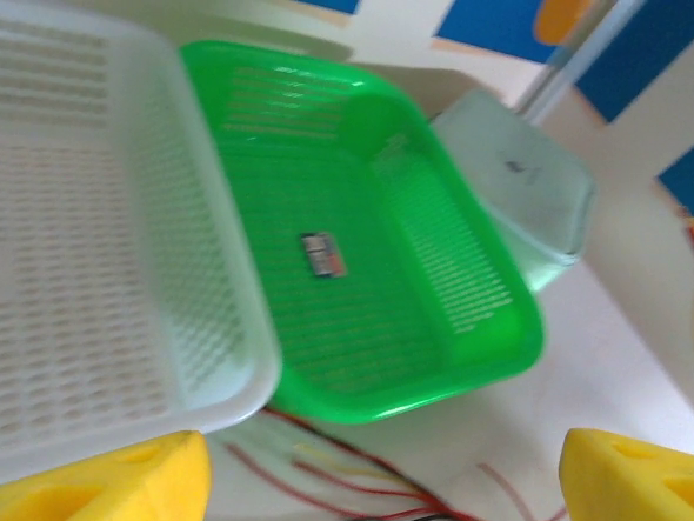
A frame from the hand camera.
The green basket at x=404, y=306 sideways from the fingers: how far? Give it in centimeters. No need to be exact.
right 2
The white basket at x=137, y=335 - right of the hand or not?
no
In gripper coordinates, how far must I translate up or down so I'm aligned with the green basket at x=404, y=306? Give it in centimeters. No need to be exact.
down 15
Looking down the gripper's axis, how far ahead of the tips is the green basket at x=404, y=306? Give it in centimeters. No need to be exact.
34
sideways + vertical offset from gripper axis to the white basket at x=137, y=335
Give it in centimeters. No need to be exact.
left 18, down 11
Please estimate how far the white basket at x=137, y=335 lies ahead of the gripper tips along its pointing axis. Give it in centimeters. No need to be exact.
21
